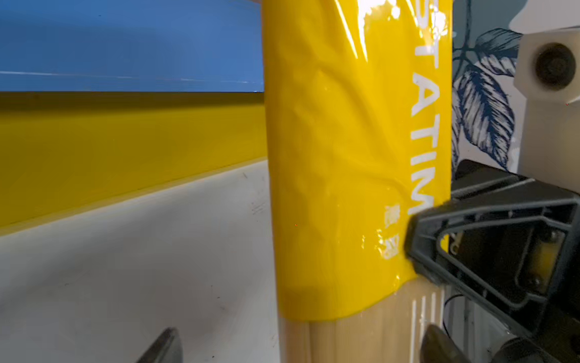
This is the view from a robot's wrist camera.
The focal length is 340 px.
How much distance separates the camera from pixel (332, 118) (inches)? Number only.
4.3
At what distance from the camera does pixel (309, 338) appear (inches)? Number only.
5.3
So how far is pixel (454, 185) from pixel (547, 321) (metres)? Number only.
0.069
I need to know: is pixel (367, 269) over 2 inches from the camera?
yes
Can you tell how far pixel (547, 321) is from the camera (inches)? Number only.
6.3
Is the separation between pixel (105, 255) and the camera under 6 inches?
no
